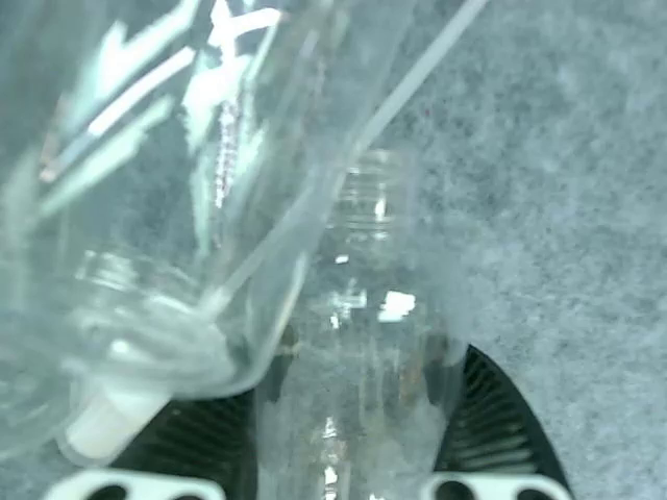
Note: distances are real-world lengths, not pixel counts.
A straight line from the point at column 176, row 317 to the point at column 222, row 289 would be 0.6 in long.
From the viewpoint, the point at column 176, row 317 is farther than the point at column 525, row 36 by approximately 0.8 in.
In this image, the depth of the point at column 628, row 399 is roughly 5.2 in.
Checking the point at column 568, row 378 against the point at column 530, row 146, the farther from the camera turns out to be the point at column 568, row 378.
